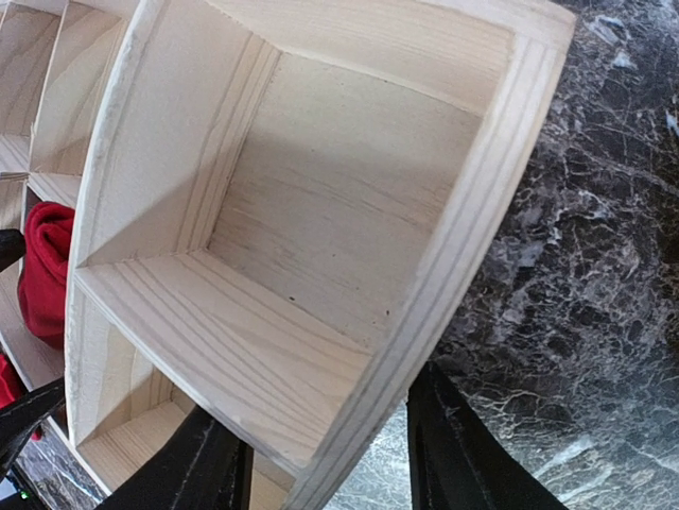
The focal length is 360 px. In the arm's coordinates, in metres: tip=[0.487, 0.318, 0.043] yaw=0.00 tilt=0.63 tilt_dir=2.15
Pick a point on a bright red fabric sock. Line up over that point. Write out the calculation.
Bright red fabric sock: at (50, 220)
Going straight down, the gripper lands at: (333, 385)
Offset right in the picture: about -0.079 m
Offset up in the picture: about 0.040 m
Picture right, in the arm's axes = (cos(yaw), sin(yaw)) = (cos(0.00), sin(0.00)) = (1.000, 0.000)
Picture up, in the arm's axes = (-sin(yaw), cos(yaw)) = (0.000, 1.000)
Move = offset right * picture right + offset up * picture up = -0.079 * (1.000, 0.000) + 0.040 * (0.000, 1.000) = (-0.079, 0.040) m
Goal = tip + move = (0.487, 0.318) + (-0.079, 0.040) = (0.408, 0.358) m
Distance to move = sqrt((-0.079)^2 + 0.040^2) = 0.089 m
Lined up before the move (within 0.02 m)? 0.089 >= 0.02, so no
